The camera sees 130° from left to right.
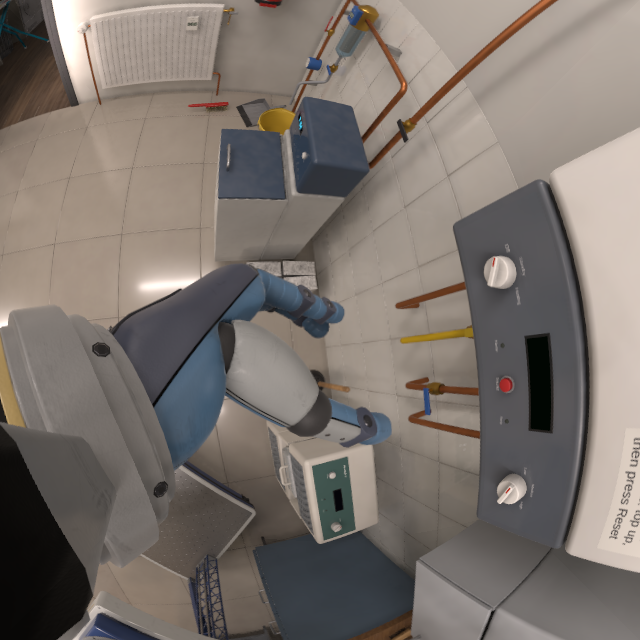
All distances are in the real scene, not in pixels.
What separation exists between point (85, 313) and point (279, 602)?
1615mm

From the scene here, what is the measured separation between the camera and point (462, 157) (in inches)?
22.65

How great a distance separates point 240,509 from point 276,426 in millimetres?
465

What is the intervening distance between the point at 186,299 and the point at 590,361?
0.305 metres

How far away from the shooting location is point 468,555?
0.347m

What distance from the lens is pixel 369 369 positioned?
111.9 centimetres

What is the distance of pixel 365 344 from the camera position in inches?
44.74

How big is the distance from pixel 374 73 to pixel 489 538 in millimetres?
1513

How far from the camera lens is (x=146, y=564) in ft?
3.136

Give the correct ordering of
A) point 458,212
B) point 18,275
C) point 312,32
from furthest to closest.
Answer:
point 312,32
point 18,275
point 458,212

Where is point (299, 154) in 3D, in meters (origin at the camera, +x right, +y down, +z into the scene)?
(-0.066, -0.531, 0.794)

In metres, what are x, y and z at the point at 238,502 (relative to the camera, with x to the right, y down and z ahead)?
(-0.380, 0.850, 1.082)

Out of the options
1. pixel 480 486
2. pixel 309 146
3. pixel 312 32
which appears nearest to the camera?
pixel 480 486

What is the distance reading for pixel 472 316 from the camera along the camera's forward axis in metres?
0.312

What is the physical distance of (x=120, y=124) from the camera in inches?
47.96

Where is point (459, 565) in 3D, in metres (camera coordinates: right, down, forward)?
(0.255, 0.448, 0.329)

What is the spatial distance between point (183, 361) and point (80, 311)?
1570 millimetres

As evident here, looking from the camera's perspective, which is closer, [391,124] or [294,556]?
[391,124]

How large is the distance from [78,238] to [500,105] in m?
1.873

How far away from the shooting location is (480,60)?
36.2cm

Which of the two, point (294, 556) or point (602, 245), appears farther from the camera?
point (294, 556)

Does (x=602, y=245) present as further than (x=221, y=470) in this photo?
No

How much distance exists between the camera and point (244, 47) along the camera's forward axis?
1.159 metres
